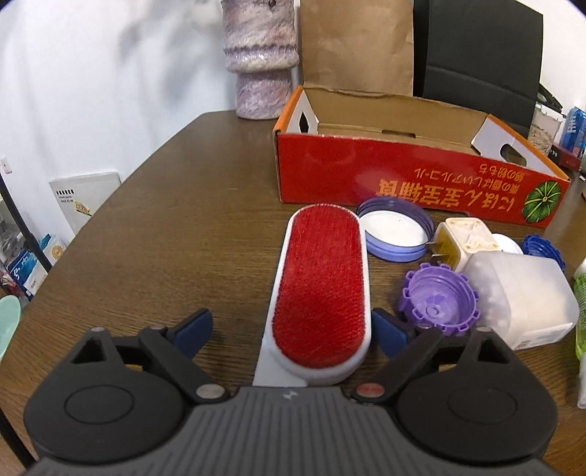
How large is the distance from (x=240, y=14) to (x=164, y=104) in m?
0.331

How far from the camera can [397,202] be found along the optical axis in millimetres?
228

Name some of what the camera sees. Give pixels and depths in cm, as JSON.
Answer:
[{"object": "white plug adapter", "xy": [465, 241], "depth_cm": 16.5}, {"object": "red lint brush", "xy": [322, 286], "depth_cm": 14.6}, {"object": "open red cardboard box", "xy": [403, 171], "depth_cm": 21.2}, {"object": "blue-rimmed lid", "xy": [396, 234], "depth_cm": 21.2}, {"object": "purple cap", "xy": [439, 300], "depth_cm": 15.3}, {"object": "frosted plastic container", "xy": [523, 300], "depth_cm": 11.7}]

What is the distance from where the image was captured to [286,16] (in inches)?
13.14

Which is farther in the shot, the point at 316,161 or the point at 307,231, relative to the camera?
the point at 316,161

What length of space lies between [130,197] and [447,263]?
33.1 centimetres

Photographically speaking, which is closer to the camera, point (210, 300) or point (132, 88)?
point (210, 300)

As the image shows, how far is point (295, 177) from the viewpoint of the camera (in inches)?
9.10

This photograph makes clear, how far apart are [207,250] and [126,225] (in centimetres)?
11.0

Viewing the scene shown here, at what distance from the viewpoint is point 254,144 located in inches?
14.49

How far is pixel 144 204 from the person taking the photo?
269mm

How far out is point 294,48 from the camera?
38.8 cm

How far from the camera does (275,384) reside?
113 millimetres

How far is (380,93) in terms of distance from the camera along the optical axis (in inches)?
14.14

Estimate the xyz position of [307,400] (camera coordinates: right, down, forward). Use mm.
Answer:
(4, 37, 57)

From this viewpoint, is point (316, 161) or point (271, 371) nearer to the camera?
point (271, 371)

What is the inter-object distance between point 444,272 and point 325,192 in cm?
12.3

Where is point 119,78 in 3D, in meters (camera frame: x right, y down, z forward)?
(-0.440, -0.422, 0.498)
